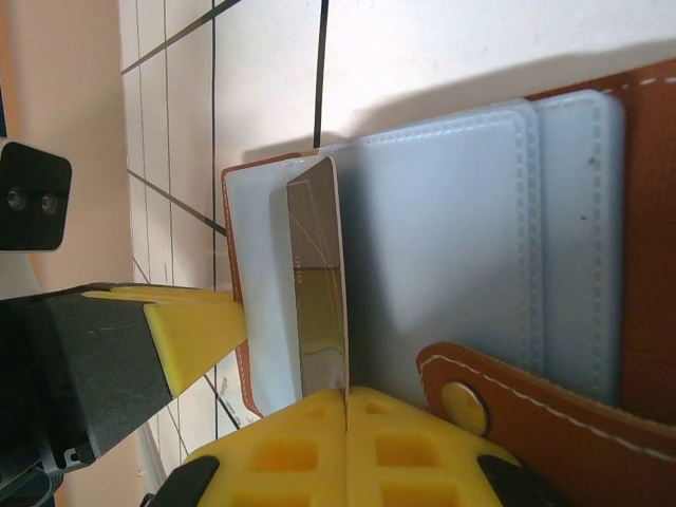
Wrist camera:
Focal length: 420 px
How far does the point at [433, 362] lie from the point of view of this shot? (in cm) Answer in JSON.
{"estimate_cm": 7.7}
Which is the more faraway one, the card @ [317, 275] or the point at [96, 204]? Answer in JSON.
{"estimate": "point at [96, 204]"}
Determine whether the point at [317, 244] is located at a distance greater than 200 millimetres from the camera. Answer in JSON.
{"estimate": false}
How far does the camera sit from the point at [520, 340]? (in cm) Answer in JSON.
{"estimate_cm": 6.8}
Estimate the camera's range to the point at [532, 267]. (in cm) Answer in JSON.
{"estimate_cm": 6.5}
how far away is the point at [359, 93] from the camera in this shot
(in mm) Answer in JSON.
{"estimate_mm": 107}
